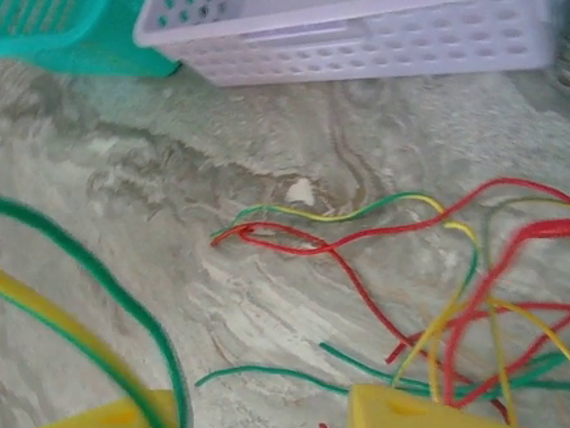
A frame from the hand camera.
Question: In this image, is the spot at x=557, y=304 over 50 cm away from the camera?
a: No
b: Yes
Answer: a

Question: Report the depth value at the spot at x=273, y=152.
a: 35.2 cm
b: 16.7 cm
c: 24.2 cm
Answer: a

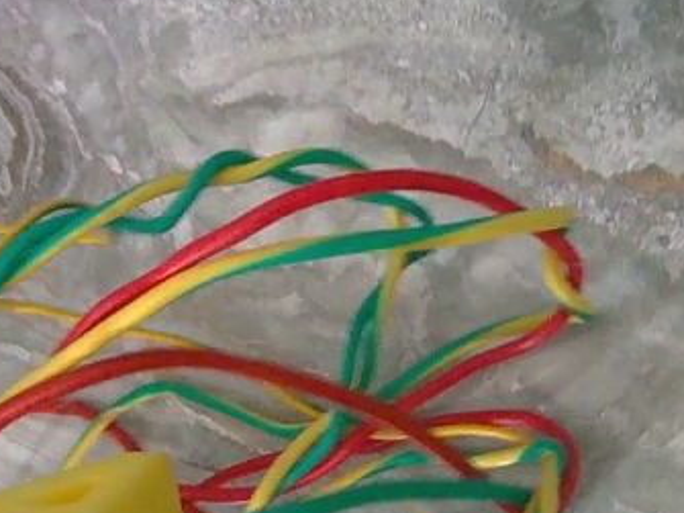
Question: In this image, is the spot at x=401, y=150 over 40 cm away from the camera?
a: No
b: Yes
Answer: a

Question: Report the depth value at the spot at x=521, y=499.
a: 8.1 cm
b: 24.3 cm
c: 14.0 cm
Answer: c

